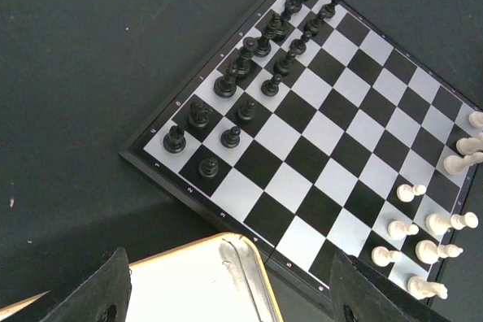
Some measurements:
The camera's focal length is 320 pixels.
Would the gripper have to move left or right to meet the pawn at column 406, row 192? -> Right
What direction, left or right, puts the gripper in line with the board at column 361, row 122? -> Right
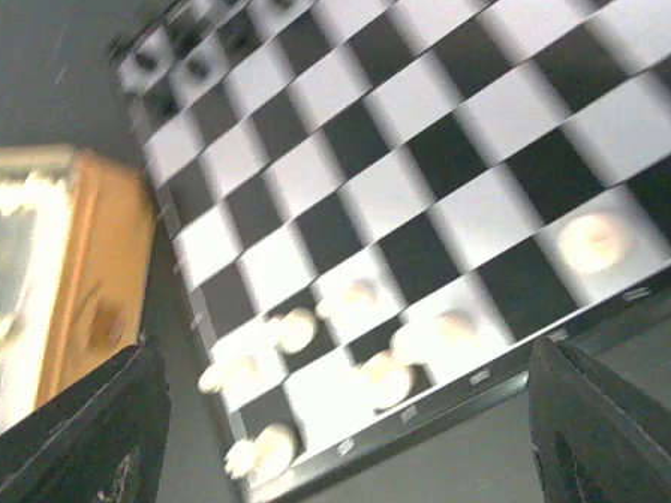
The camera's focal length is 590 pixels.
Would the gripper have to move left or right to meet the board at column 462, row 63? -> Right
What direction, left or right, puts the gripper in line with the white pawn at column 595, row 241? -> Right
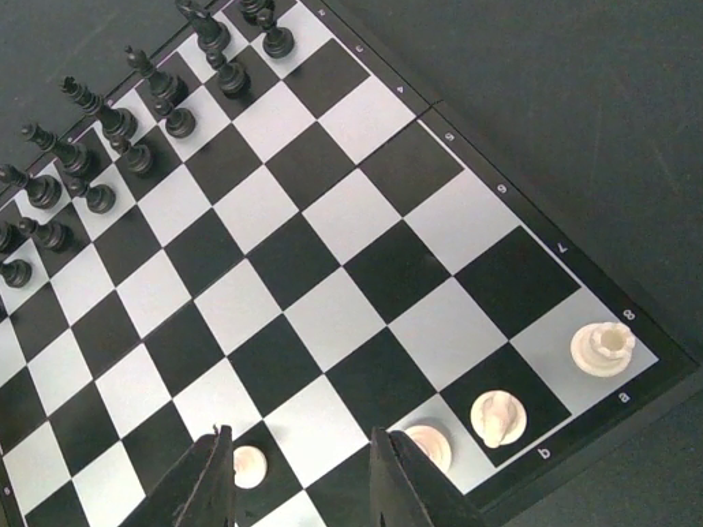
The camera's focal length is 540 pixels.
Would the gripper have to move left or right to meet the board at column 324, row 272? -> Right
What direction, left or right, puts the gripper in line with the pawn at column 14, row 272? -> Left
